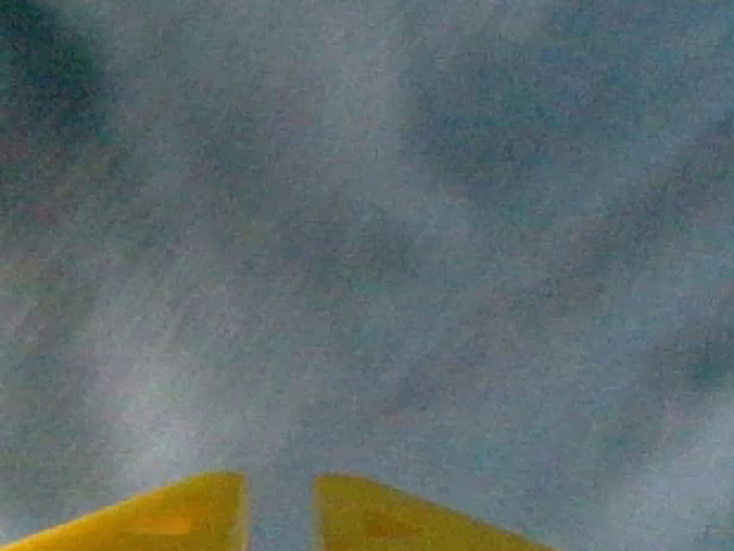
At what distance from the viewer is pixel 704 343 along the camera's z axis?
165 millimetres

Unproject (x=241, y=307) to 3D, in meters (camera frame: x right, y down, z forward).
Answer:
(-0.017, 0.004, 0.125)

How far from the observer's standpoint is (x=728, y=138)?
0.14m

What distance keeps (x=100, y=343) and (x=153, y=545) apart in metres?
0.05

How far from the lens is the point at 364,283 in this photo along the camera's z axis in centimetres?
13.0

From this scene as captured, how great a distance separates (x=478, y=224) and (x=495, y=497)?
6.0 cm

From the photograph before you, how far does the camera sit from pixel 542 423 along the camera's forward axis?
16.2cm

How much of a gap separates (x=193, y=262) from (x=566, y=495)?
0.303 feet

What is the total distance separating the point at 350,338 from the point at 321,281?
0.01m

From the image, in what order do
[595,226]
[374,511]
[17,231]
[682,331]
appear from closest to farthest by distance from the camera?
[374,511]
[17,231]
[595,226]
[682,331]

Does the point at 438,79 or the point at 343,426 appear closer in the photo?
the point at 438,79

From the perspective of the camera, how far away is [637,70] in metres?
0.12

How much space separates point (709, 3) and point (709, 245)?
4.2 centimetres

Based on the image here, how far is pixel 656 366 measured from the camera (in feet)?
0.54

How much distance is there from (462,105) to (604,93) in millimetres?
21

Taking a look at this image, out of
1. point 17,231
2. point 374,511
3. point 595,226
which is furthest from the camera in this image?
point 595,226

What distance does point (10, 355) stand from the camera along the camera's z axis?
11.6cm

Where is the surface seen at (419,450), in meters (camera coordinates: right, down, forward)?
(0.008, 0.028, 0.155)

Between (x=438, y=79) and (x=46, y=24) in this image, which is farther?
(x=438, y=79)

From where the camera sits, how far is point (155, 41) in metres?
0.10

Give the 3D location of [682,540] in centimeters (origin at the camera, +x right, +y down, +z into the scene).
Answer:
(6.3, 5.3, 20.0)

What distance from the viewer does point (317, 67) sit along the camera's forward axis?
0.11m
